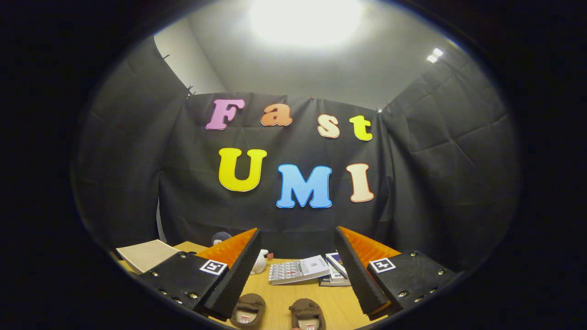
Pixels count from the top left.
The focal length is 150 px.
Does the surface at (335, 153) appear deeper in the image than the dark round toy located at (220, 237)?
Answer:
yes
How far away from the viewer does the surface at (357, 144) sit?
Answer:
approx. 110.6 centimeters
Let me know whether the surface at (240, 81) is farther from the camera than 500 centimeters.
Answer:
no
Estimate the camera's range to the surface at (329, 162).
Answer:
approx. 103.0 centimeters
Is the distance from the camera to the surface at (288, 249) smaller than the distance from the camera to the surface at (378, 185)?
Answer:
yes
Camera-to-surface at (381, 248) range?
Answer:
approx. 9.2 centimeters
